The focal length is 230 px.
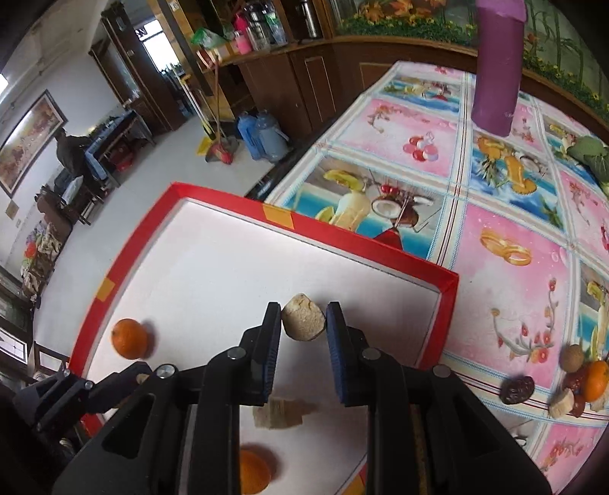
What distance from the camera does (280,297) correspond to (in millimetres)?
154

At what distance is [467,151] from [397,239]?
0.154 metres

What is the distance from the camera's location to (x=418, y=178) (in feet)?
0.629

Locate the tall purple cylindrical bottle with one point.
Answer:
[497, 68]

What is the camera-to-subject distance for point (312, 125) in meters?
1.319

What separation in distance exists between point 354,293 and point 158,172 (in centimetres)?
268.5

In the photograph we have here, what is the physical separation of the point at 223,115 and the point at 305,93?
3.020ft

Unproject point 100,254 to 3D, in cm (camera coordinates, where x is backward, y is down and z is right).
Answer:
(-170.1, 3.7, -201.2)

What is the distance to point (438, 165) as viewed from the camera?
7.67 inches

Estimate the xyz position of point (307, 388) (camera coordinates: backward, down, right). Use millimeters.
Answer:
(-121, 81, 3)

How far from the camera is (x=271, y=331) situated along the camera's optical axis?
0.304 ft

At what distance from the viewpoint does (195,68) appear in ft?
4.297

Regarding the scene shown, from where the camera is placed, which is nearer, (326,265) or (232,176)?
(326,265)

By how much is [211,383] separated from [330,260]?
116 mm

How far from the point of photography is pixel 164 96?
2.391 metres

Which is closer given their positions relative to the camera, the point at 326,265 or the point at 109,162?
the point at 326,265

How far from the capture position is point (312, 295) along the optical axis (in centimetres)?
15.0

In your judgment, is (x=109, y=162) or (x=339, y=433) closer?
(x=339, y=433)
